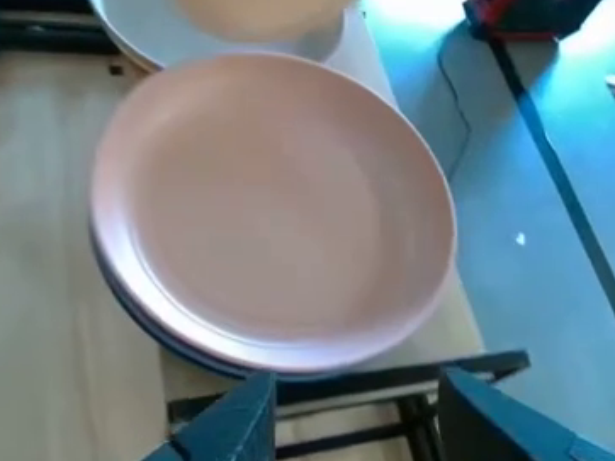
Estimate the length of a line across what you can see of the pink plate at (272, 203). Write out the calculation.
Physical size ≈ 19.7 cm
Edges: (90, 214), (452, 214)
Size in the image = 452 − 90 = 362 px
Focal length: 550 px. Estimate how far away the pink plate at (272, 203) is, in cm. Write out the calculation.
Distance from the camera = focal length × physical size ÷ size in the image = 550 × 19.7 ÷ 362 = 29.9 cm
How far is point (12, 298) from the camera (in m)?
0.427
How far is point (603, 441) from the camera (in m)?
1.599
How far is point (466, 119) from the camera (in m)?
2.028
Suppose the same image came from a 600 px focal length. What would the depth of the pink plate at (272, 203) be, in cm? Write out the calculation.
Distance from the camera = focal length × physical size ÷ size in the image = 600 × 19.7 ÷ 362 = 32.7 cm
